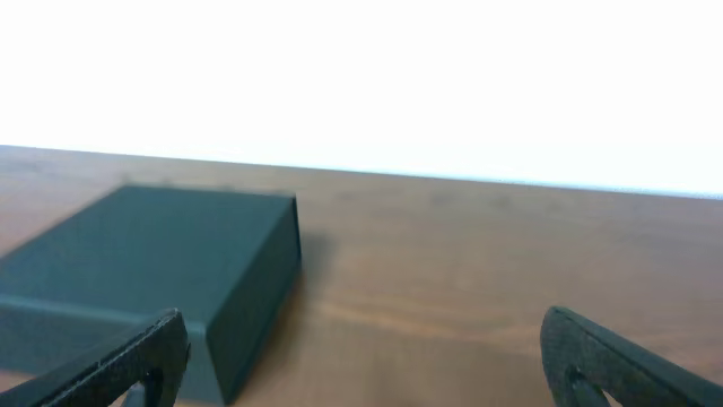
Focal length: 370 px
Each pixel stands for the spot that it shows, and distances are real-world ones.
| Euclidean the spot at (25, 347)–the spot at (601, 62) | 0.698 m |
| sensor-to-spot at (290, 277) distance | 0.375 m |
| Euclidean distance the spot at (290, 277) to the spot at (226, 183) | 0.283 m |
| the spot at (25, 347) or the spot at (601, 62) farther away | the spot at (601, 62) |
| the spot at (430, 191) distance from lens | 0.564 m |
